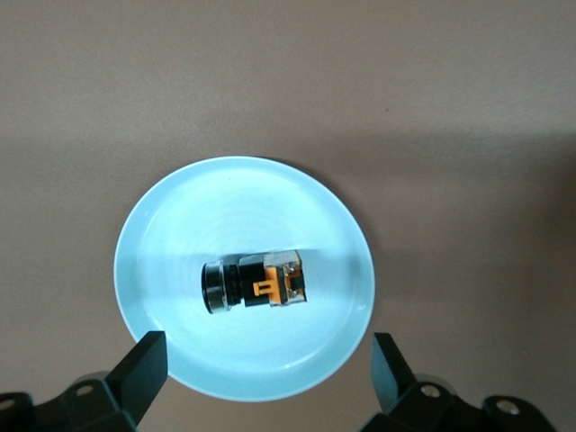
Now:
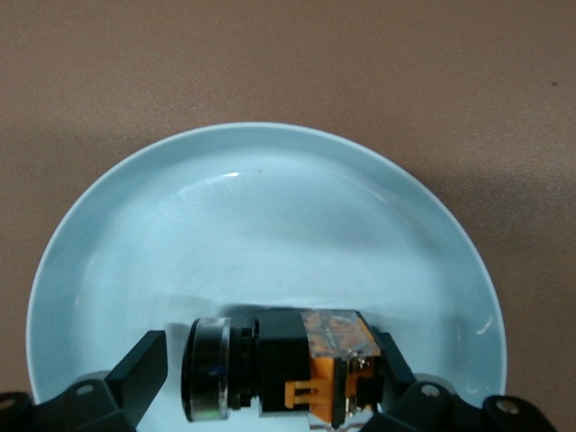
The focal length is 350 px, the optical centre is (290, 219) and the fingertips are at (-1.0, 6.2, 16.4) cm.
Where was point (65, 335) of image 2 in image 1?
[133, 279]
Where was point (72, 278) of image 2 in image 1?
[133, 252]
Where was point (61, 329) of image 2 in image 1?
[131, 278]
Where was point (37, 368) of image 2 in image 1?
[121, 298]
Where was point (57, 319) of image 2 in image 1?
[128, 273]
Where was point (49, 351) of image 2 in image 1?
[126, 289]
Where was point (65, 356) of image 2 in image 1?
[134, 292]
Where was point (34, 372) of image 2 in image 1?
[120, 300]
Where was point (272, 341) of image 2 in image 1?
[245, 266]
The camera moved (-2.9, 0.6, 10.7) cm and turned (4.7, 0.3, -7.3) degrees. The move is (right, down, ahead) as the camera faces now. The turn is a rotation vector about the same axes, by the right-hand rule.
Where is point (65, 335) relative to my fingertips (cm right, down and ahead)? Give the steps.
In image 1: (133, 279)
Lens distortion: small
Corrected for the turn = (133, 279) rotated by (-4.7, -0.3, 7.3) degrees = (120, 288)
Shift in x = 120 - 65 = 55 px
Pixels from centre = 120 - 290 = -170 px
Depth = (focal length * move right - pixels from centre * move ahead) / shift = (350 * (-2.9) - (-170) * 10.7) / 55 = (-1015 - (-1819)) / 55 = 804 / 55 = 14.6 cm
Right of the camera ~ -9.6 cm
Down from the camera ~ 4.8 cm
Offset = (right, down, depth) - fingertips = (-9.6, 4.8, 14.6) - (-1.0, 6.2, 16.4) = (-8.6, -1.4, -1.8) cm
Between the fingers? no
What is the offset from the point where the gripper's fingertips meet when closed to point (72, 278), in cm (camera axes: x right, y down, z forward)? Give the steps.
In image 1: (133, 252)
Lens distortion: small
Corrected for the turn = (133, 252) rotated by (-4.7, -0.3, 7.3) degrees = (125, 261)
Shift in x = 125 - 72 = 53 px
Pixels from centre = 125 - 290 = -165 px
Depth = (focal length * move right - pixels from centre * move ahead) / shift = (350 * (-2.9) - (-165) * 10.7) / 53 = (-1015 - (-1765.5)) / 53 = 750.5 / 53 = 14.2 cm
Right of the camera ~ -9.0 cm
Down from the camera ~ 2.4 cm
Offset = (right, down, depth) - fingertips = (-9.0, 2.4, 14.2) - (-1.0, 6.2, 16.4) = (-8.0, -3.8, -2.2) cm
Between the fingers? no
